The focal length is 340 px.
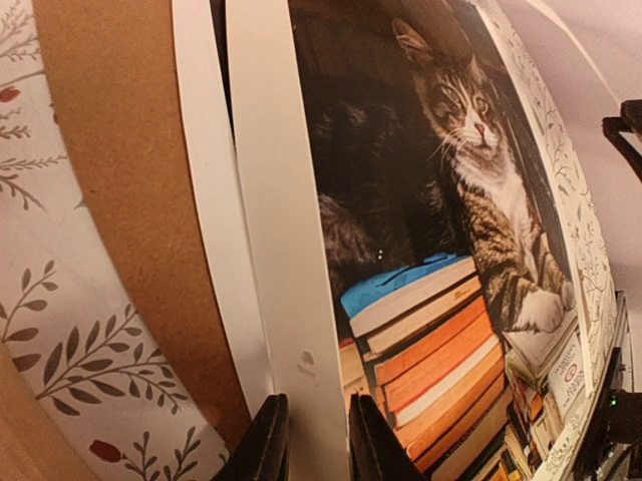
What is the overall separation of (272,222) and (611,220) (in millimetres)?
475

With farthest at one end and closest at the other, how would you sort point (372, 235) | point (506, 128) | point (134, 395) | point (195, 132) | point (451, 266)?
point (506, 128), point (451, 266), point (372, 235), point (195, 132), point (134, 395)

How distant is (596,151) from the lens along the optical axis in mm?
328

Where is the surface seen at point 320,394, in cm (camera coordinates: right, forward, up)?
(0.1, 9.7, -4.8)

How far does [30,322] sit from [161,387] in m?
0.042

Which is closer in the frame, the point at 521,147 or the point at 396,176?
the point at 396,176

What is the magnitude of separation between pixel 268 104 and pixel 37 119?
0.078 meters

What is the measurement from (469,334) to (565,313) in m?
0.145

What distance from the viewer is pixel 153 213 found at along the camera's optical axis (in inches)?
3.65

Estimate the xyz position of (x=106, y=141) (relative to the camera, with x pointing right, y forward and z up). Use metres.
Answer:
(-0.064, 0.088, 0.029)

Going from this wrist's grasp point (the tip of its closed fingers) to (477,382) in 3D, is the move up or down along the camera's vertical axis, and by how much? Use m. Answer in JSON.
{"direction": "down", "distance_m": 0.022}

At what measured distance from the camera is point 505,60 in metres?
0.261

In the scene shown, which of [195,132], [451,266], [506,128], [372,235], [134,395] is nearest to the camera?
[134,395]

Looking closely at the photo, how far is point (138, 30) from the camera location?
98mm

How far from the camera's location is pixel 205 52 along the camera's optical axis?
109 mm

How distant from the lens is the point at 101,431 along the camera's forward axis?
7.2cm

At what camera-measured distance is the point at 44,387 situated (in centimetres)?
6.7

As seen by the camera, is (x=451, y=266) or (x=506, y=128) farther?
(x=506, y=128)

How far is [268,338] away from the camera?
0.100 m

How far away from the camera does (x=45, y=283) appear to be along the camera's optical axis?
0.073m

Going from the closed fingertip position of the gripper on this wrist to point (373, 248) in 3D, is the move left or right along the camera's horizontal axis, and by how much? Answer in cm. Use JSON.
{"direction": "right", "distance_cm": 2.1}

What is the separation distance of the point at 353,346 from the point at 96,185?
99mm

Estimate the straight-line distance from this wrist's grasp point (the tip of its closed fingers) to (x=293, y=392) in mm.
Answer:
9

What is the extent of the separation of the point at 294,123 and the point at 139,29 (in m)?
0.070

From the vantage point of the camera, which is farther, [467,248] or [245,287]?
[467,248]

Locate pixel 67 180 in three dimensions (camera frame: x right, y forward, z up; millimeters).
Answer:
(-73, 81, 16)

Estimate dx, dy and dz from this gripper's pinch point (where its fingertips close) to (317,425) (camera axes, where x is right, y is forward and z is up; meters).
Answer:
(0.000, 0.001, -0.007)
